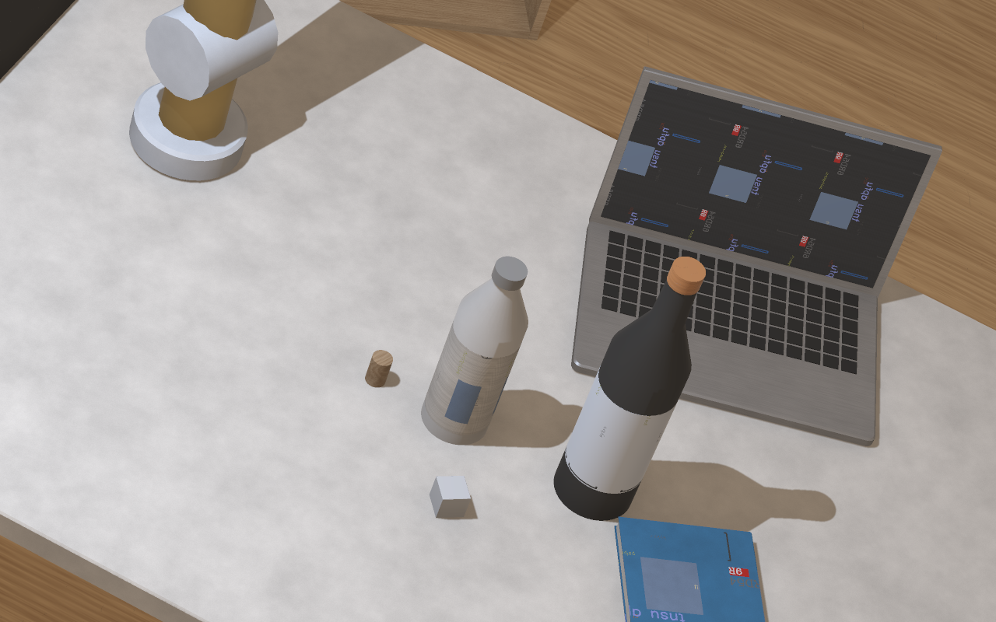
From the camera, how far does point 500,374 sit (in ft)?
9.139

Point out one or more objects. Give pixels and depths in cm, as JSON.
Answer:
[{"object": "cube", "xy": [450, 496], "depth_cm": 276.5}]

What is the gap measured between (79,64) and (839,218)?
30.44 inches

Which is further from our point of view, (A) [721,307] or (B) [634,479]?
(A) [721,307]

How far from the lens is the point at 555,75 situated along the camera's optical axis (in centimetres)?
455.5

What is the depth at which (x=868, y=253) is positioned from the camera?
10.123ft

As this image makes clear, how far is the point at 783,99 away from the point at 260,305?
1.897 meters

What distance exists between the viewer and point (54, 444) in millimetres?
2723

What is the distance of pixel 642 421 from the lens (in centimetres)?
272.8

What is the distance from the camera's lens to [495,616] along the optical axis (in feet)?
8.920

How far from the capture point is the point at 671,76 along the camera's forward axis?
297.9cm

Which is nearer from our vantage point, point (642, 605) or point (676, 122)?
point (642, 605)

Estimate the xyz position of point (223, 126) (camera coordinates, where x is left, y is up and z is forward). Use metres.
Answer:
(0.268, 0.180, 2.997)

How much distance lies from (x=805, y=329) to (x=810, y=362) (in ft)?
0.148

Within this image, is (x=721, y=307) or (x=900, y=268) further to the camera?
(x=900, y=268)

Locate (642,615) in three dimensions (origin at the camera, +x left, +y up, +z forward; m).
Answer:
(-0.129, -0.272, 2.745)

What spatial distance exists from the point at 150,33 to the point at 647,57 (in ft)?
5.963

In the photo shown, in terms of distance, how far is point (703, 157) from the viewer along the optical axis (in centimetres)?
303.0
